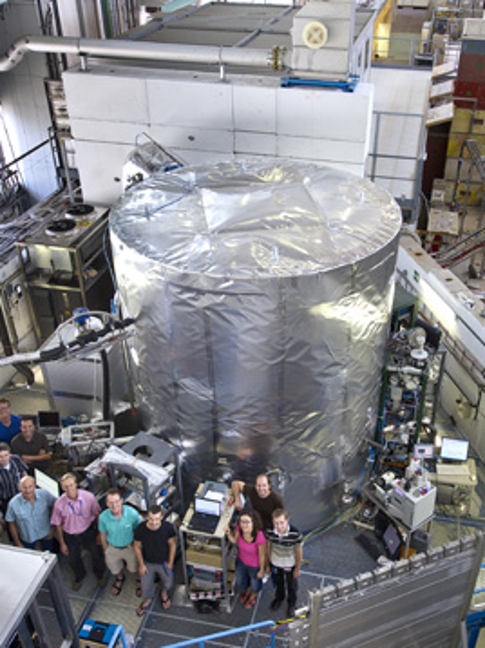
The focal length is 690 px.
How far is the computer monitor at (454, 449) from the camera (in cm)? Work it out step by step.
Edge pixels: (439, 449), (468, 449)
Physical span ≈ 34.4 cm
Span in pixels = 468 − 439 = 29 px
Distance = focal length × physical span ÷ span in pixels = 690 × 34.4 ÷ 29 = 818.5 cm
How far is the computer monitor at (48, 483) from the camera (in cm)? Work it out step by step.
Edge pixels: (34, 475), (60, 492)
Physical span ≈ 32.0 cm
Span in pixels = √((60 − 34)² + (492 − 475)²) = 31 px
Distance = focal length × physical span ÷ span in pixels = 690 × 32.0 ÷ 31 = 712.3 cm
